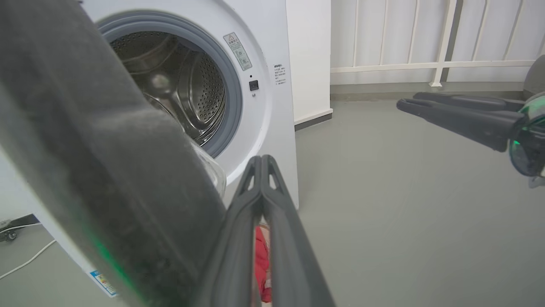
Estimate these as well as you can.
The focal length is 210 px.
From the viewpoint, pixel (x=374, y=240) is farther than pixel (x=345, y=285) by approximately ten centimetres.
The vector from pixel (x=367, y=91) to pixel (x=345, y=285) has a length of one hundred fifty-nine centimetres.
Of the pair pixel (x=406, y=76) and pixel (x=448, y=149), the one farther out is pixel (x=406, y=76).
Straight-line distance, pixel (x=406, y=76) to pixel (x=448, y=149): one hundred seven centimetres.
